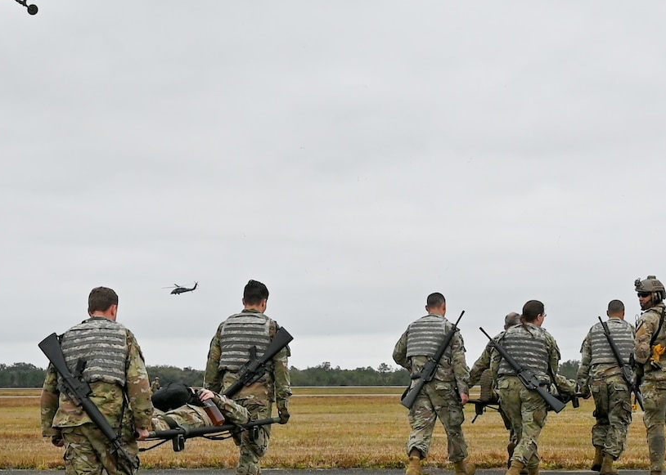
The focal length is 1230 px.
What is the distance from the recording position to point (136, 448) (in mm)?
11349

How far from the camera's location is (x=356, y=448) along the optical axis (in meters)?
24.3

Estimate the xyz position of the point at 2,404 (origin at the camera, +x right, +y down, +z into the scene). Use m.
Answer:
(-18.13, 9.16, 66.33)

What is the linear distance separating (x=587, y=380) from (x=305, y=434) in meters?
12.5

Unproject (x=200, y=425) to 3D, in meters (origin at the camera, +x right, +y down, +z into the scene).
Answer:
(-1.34, 1.90, 12.42)

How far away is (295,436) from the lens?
94.8 feet

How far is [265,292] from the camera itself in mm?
13344

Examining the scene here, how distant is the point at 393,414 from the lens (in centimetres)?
4656

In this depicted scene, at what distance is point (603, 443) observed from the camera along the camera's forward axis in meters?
18.8

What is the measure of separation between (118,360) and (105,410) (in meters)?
0.45

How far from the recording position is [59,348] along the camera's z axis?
36.6ft

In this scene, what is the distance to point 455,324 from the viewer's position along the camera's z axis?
16.9m

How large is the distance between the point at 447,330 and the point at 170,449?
12.2 metres

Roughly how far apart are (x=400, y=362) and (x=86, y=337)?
679cm

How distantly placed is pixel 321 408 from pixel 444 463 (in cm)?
3391

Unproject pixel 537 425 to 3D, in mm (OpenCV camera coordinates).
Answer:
(2697, 2507, 16742)

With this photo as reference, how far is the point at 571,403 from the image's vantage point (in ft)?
59.9
